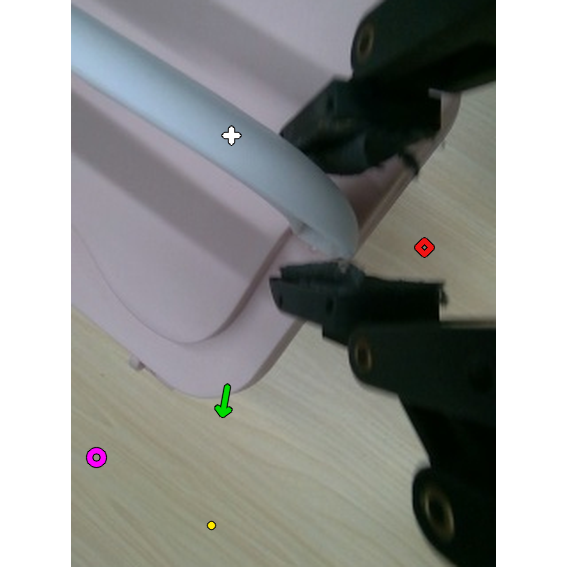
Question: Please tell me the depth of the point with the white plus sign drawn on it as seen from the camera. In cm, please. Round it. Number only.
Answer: 7

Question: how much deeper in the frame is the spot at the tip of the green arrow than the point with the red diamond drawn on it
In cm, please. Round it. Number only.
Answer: 4

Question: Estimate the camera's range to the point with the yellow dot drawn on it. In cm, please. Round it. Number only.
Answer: 32

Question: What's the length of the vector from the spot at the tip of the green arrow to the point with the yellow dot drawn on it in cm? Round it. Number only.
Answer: 9

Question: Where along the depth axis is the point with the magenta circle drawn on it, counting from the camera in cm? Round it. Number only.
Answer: 33

